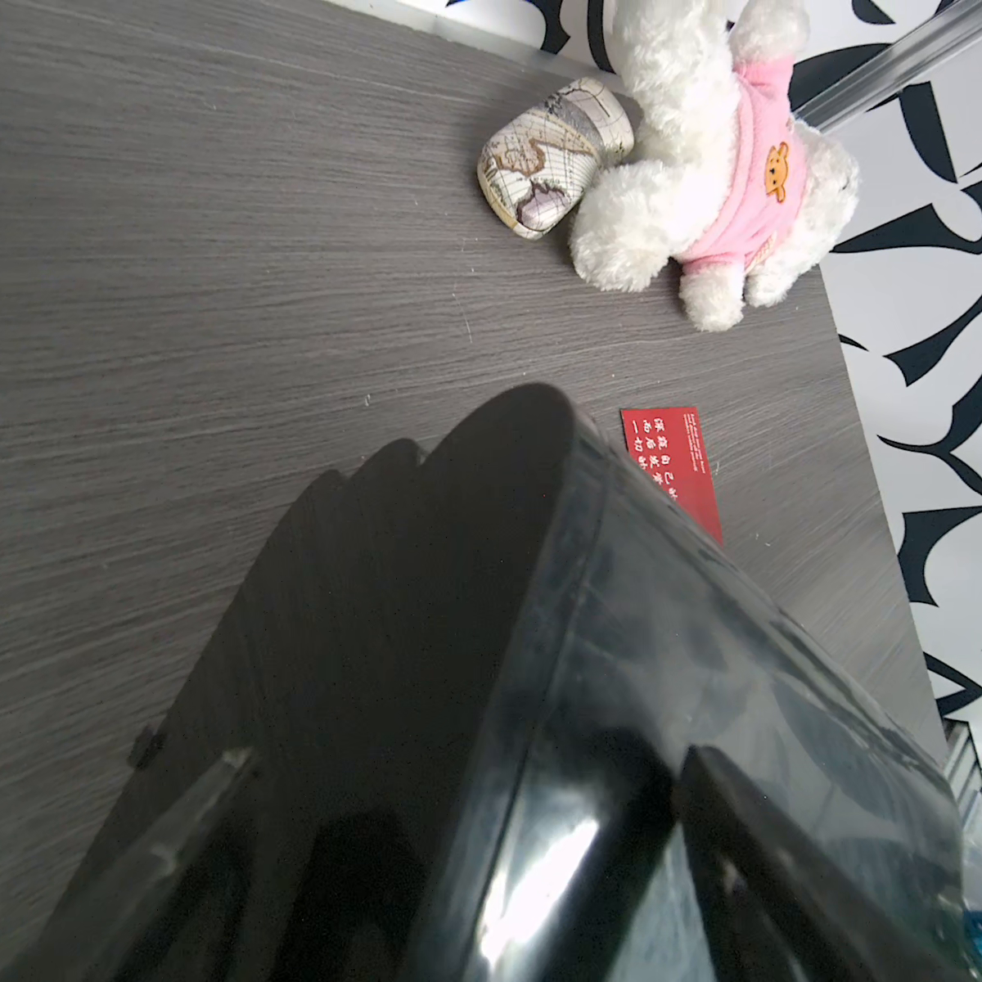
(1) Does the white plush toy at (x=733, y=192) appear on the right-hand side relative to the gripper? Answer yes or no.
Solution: Yes.
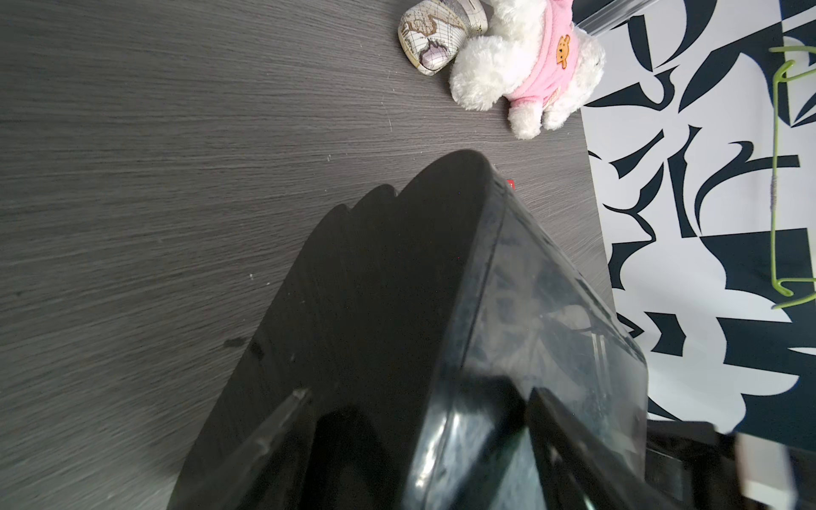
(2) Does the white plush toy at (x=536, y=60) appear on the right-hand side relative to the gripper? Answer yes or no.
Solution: Yes.
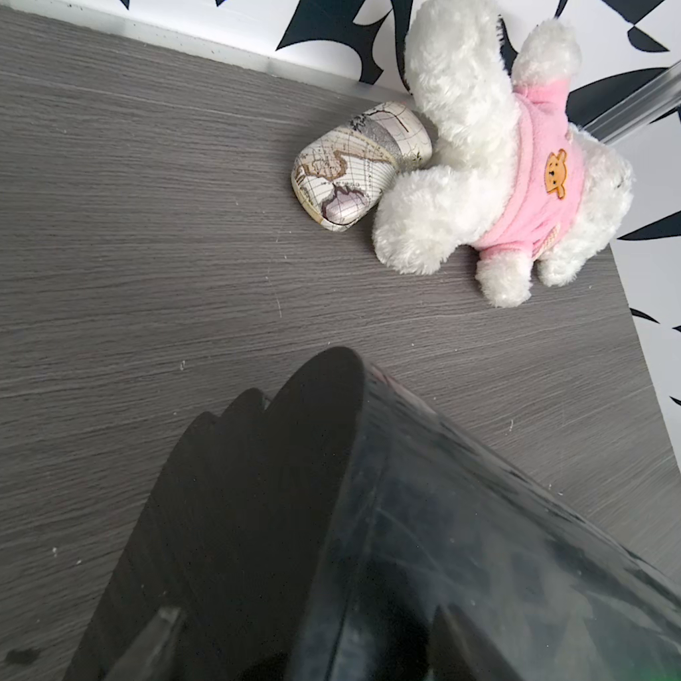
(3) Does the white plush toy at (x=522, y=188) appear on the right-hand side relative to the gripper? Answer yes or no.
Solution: Yes.
